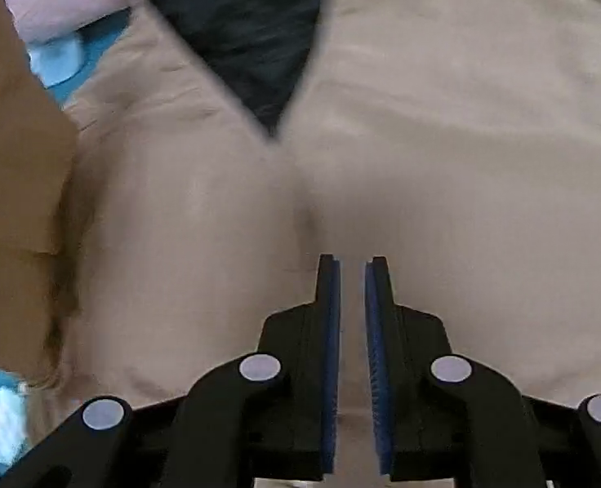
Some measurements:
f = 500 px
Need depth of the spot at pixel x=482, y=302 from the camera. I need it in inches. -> about 8.7 inches
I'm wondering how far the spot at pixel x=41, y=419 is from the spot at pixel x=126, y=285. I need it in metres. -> about 0.138 metres
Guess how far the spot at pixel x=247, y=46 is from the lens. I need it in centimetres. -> about 33.1 centimetres
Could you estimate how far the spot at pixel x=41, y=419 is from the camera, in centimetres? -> about 34.2 centimetres
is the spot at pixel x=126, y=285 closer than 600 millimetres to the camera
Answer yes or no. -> yes
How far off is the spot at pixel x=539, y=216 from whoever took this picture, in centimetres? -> about 21.6 centimetres
